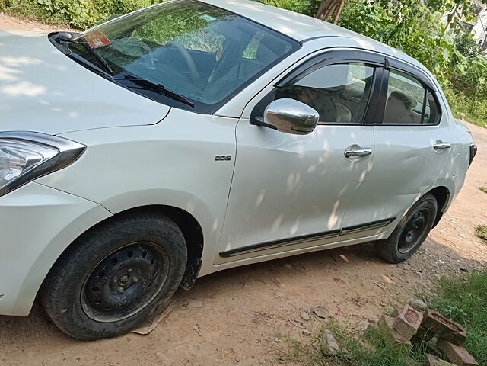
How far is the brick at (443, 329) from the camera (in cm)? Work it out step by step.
Opposite edges: (423, 315), (466, 339)
Actual size ≈ 30.3 cm
Size in pixels = √((466 − 423)² + (339 − 315)²) = 49 px
Focal length ≈ 520 px
Depth = focal length × actual size ÷ size in pixels = 520 × 30.3 ÷ 49 = 321.6 cm
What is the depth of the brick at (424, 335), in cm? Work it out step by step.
Opposite edges: (414, 335), (434, 335)
Actual size ≈ 12.3 cm
Size in pixels = 434 − 414 = 20 px
Depth = focal length × actual size ÷ size in pixels = 520 × 12.3 ÷ 20 = 319.8 cm
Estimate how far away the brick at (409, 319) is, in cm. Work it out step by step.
Opposite edges: (415, 309), (400, 334)
Actual size ≈ 18.0 cm
Size in pixels = √((415 − 400)² + (334 − 309)²) = 29 px
Depth = focal length × actual size ÷ size in pixels = 520 × 18.0 ÷ 29 = 322.8 cm
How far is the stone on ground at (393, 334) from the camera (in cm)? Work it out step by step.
Opposite edges: (382, 314), (404, 345)
Actual size ≈ 23.3 cm
Size in pixels = √((404 − 382)² + (345 − 314)²) = 38 px
Depth = focal length × actual size ÷ size in pixels = 520 × 23.3 ÷ 38 = 318.8 cm
